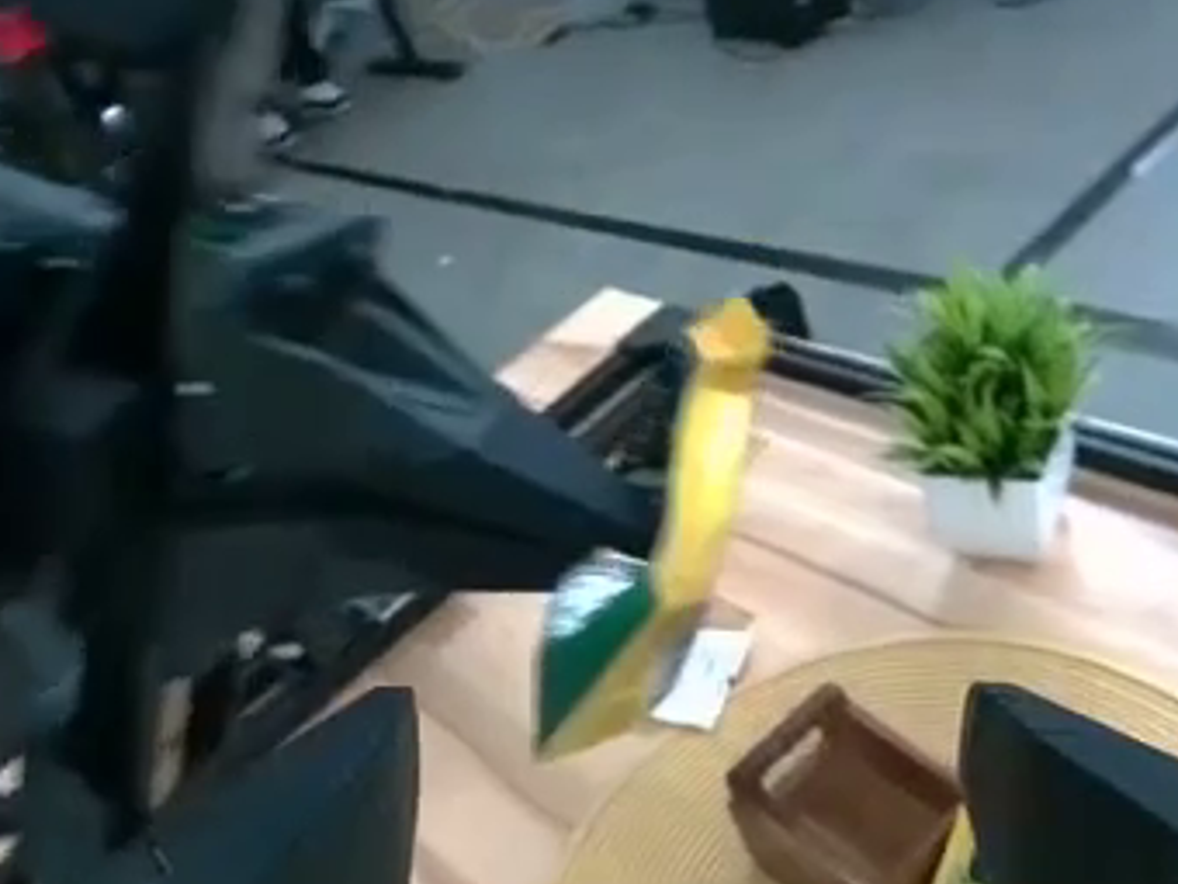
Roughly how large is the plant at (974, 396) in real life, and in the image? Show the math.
Real size ≈ 11.1 cm
Edges: (936, 473), (1037, 272)
Size in pixels = sqrt((1037 - 936)^2 + (473 - 272)^2) = 225 px
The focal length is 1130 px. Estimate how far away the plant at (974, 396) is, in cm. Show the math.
Distance from the camera = focal length * real size / size in pixels = 1130 * 11.1 / 225 = 55.7 cm
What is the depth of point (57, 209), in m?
0.171
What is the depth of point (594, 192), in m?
3.244
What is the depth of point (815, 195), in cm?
279.3
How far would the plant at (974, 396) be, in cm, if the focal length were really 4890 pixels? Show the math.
Distance from the camera = focal length * real size / size in pixels = 4890 * 11.1 / 225 = 241.2 cm
